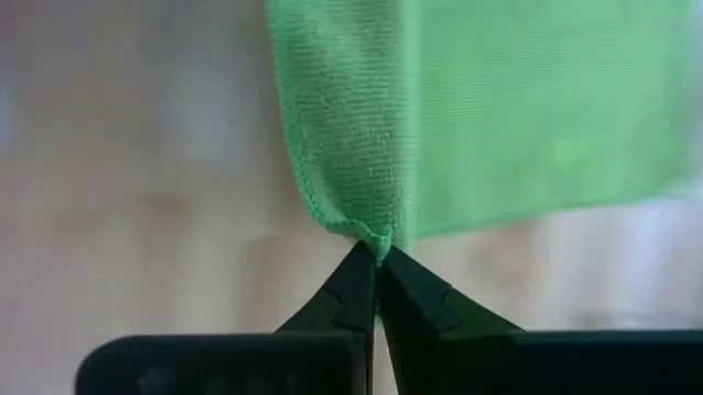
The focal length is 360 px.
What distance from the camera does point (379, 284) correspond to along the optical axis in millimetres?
91

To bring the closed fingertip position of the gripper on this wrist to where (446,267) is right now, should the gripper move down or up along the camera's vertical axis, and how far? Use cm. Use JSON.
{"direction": "down", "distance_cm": 2.7}

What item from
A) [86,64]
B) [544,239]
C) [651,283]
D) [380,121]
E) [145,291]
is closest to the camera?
[380,121]

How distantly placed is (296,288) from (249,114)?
10.2 cm

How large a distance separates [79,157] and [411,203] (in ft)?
0.573

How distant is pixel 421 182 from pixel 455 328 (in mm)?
159

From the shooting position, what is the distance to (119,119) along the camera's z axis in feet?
0.570

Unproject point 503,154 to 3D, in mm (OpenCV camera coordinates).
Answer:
(98, -28, 226)

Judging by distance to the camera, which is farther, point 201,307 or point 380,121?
point 201,307

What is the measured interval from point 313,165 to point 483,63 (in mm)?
143

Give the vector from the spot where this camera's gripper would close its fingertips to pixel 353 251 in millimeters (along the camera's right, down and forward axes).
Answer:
(-10, -4, -13)

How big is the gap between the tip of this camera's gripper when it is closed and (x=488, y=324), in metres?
0.050

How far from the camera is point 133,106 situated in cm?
17.4

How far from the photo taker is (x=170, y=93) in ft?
0.582

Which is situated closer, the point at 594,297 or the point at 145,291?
the point at 145,291

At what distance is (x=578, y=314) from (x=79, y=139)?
34.2 cm

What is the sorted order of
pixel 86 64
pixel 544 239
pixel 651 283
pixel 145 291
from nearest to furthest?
pixel 86 64
pixel 145 291
pixel 544 239
pixel 651 283

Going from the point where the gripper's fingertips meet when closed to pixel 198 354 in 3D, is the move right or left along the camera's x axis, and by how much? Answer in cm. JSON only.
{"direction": "left", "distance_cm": 2.5}

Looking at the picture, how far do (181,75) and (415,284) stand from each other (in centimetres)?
16.1

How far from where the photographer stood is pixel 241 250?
0.200 m

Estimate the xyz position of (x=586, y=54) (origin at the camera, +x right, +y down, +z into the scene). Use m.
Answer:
(0.154, -0.094, 0.230)

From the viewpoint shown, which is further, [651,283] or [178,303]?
[651,283]

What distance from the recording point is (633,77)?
0.243 metres

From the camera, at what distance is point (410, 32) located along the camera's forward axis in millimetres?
197

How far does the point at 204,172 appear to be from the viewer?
0.188 meters

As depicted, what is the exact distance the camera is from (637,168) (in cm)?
25.8

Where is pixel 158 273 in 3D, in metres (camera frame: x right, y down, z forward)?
(-0.103, 0.040, 0.191)
